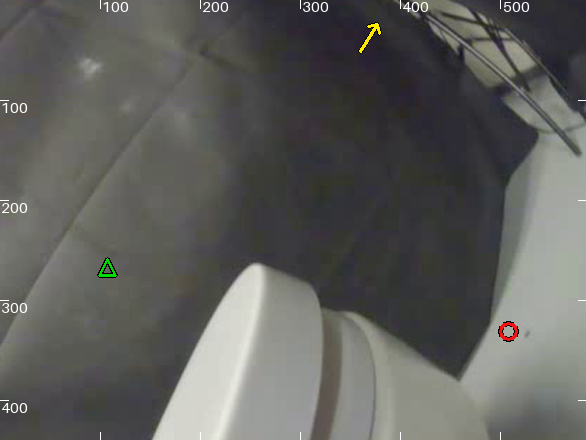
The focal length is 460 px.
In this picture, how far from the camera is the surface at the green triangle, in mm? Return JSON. {"estimate_mm": 628}
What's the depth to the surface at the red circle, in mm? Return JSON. {"estimate_mm": 754}
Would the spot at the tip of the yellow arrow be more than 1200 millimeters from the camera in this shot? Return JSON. {"estimate": false}
